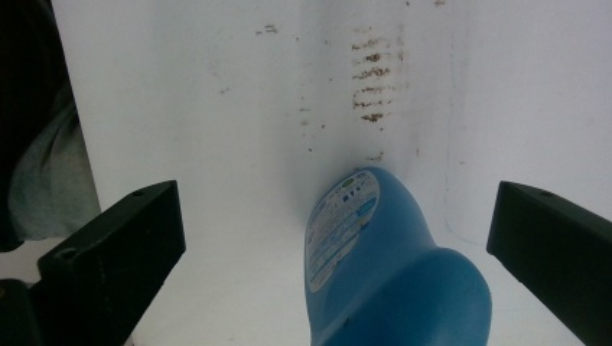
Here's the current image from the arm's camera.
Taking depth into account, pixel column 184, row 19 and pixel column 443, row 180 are 24.2 centimetres apart.
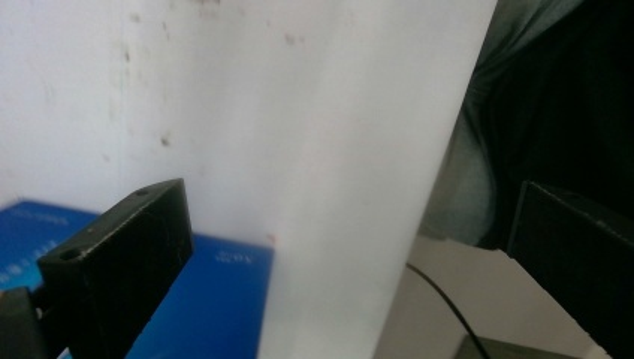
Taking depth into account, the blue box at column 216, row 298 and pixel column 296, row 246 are 10.7 centimetres apart.
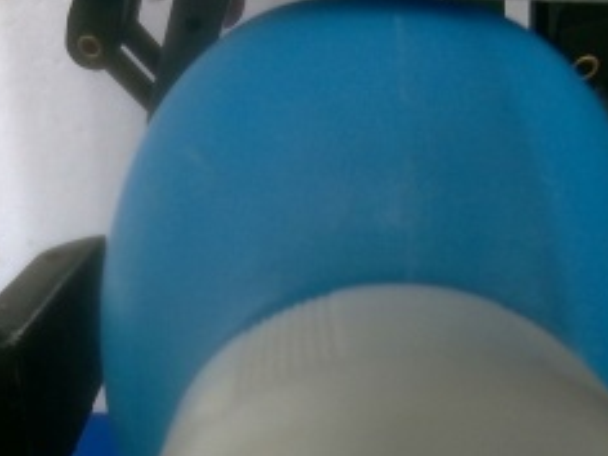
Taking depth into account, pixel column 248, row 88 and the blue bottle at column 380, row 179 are 2.4 centimetres apart.
